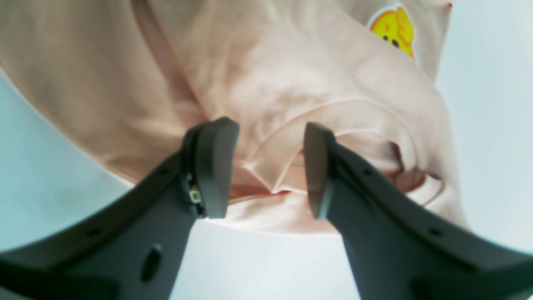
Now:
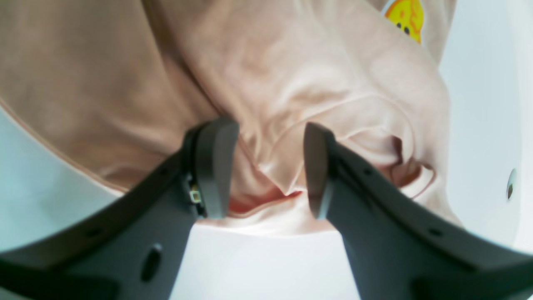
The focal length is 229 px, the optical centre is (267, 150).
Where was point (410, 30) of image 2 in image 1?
[399, 43]
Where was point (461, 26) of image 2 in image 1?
[460, 35]
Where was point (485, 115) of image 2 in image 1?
[502, 119]
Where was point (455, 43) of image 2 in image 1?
[455, 51]
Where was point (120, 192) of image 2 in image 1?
hidden
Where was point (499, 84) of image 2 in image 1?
[513, 88]
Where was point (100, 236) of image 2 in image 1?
on the gripper
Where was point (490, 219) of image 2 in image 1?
[526, 230]
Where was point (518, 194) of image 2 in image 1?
out of view
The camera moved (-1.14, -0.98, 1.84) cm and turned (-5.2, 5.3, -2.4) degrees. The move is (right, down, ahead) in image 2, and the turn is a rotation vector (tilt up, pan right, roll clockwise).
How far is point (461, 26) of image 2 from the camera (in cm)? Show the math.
Match in image 1: (460, 35)
Lens distortion: small
Corrected for the turn = (460, 35) rotated by (5.2, -5.3, 2.4) degrees = (439, 25)
Shift in x = 439 - 461 = -22 px
Pixels from centre = 439 - 267 = 172 px
Depth = (focal length · move right - pixels from centre · move ahead) / shift = (229 · (-1.14) - 172 · 1.84) / (-22) = (-261.06 - 316.48) / (-22) = -577.54 / (-22) = 26.3 cm
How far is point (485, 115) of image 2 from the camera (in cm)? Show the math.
Match in image 1: (502, 119)
Lens distortion: small
Corrected for the turn = (502, 119) rotated by (5.2, -5.3, 2.4) degrees = (466, 110)
Shift in x = 466 - 485 = -19 px
Pixels from centre = 466 - 267 = 199 px
Depth = (focal length · move right - pixels from centre · move ahead) / shift = (229 · (-1.14) - 199 · 1.84) / (-19) = (-261.06 - 366.16) / (-19) = -627.22 / (-19) = 33.0 cm
